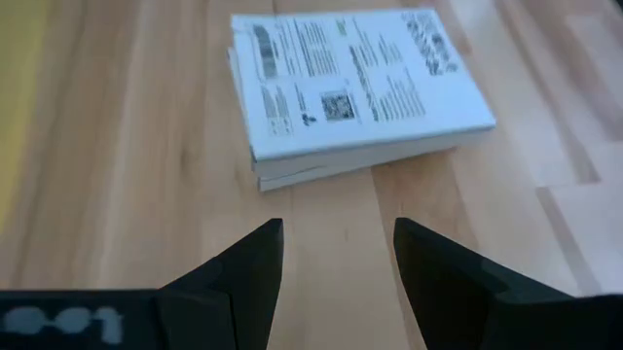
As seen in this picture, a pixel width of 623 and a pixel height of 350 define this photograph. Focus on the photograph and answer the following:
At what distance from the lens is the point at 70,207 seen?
0.149 meters

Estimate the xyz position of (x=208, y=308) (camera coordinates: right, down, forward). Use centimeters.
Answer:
(-1.6, 2.0, 4.8)

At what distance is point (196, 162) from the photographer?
16.5 centimetres

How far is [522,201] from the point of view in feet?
0.561

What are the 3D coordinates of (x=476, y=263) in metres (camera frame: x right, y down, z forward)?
(0.037, 0.020, 0.071)

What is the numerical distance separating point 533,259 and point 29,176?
0.836 ft

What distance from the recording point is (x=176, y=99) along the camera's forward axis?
0.180 m

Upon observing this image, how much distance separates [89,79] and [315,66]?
0.135m

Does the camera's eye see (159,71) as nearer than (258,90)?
No

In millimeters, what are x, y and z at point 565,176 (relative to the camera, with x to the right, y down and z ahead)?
(146, -1, 181)

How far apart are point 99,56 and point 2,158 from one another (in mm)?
77

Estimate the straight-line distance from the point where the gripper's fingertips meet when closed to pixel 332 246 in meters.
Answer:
0.044

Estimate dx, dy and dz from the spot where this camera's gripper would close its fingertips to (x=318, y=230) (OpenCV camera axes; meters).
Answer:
(-0.008, 0.007, 0.045)

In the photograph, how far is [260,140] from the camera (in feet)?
0.440

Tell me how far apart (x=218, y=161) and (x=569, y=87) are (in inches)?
9.29

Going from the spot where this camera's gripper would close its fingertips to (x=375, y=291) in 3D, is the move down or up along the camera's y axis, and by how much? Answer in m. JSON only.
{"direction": "down", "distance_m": 0.033}

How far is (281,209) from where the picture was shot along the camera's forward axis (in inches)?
6.20

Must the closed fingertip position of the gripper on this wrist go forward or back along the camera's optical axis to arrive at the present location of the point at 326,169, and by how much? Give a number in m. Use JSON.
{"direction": "forward", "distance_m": 0.042}

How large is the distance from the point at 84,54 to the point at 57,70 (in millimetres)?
17

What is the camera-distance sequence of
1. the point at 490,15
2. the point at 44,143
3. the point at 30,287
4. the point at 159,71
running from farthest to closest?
the point at 490,15
the point at 159,71
the point at 44,143
the point at 30,287

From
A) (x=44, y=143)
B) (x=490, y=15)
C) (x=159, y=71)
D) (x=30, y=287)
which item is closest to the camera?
(x=30, y=287)

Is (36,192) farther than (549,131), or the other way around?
(549,131)

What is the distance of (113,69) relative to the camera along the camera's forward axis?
18.6cm

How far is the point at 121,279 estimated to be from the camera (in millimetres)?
137

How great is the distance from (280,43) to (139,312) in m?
0.150

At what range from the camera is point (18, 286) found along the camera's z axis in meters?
0.133

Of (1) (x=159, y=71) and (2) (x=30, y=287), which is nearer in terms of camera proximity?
(2) (x=30, y=287)
